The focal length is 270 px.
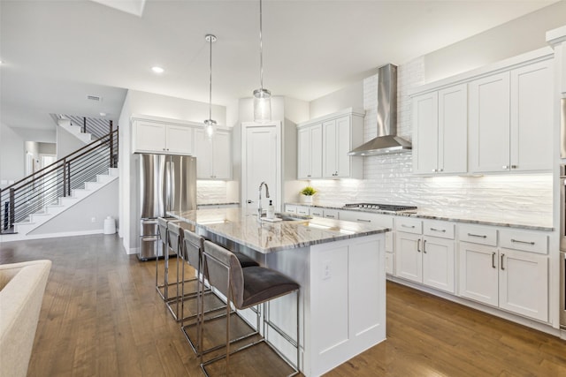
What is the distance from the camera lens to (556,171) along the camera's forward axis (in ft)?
7.41

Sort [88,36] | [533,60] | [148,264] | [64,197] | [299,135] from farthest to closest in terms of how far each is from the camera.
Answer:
[64,197], [299,135], [148,264], [88,36], [533,60]

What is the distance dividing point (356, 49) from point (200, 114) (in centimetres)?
357

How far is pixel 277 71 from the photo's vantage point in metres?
4.38

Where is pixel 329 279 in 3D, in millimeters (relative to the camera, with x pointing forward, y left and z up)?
(1895, -322, -633)

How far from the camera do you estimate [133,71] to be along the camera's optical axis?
14.1ft

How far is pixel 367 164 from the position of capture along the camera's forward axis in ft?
15.2

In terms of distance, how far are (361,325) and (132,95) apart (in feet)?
17.7

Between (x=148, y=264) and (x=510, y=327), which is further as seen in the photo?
(x=148, y=264)

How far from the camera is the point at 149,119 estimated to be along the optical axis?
4.94 meters

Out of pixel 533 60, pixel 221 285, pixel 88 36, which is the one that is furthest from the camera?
pixel 88 36

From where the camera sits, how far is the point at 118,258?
15.9 feet

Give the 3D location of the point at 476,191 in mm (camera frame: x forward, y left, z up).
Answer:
(3285, -2327, -32)

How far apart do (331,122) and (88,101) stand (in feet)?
17.0

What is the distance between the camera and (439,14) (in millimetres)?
2900

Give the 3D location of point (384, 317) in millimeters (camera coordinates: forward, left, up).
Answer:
(2254, -837, -1067)

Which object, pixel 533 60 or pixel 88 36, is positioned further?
pixel 88 36

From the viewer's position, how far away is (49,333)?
2387 mm

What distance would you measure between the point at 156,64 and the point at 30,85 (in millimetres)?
2829

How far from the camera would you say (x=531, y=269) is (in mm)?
2379

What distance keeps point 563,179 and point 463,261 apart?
1.10 metres

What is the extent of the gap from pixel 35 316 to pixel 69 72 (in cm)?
449

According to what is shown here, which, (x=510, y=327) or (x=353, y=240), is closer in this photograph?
(x=353, y=240)
